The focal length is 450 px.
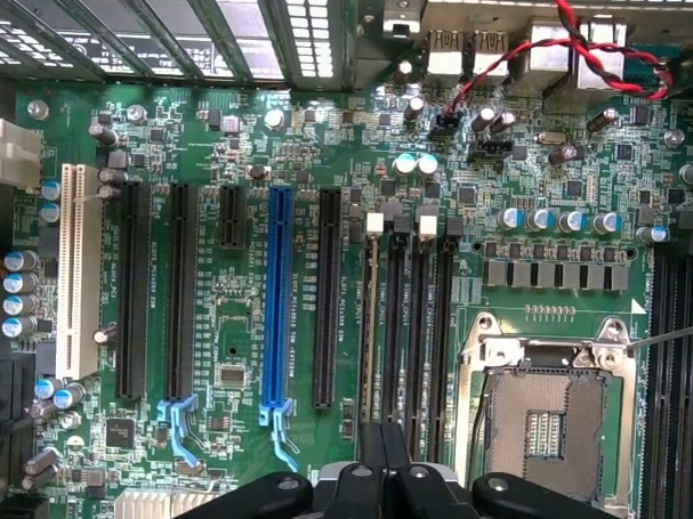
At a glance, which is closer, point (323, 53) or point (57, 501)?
point (323, 53)

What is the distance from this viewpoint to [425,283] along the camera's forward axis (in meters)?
0.19

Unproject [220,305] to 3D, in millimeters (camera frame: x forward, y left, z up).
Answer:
(193, 54, -20)

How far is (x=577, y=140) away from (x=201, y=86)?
0.16 m

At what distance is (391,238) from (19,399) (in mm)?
167

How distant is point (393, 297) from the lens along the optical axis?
191mm

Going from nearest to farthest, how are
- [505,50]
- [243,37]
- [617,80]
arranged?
[617,80] < [243,37] < [505,50]

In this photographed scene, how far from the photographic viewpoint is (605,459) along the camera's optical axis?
0.629ft

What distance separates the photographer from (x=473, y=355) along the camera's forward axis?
192mm

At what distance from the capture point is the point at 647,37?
173 mm

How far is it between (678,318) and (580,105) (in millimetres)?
101

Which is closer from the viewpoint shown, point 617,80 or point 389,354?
point 617,80

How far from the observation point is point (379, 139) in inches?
7.60

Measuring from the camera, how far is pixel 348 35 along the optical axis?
14.8 centimetres

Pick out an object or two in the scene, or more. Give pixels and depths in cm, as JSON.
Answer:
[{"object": "motherboard", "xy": [247, 445], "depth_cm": 19.2}]

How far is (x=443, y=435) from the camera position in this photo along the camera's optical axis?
191 millimetres

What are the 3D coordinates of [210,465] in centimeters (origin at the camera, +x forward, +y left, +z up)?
(19.2, 5.9, -9.0)

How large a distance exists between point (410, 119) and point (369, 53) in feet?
0.11
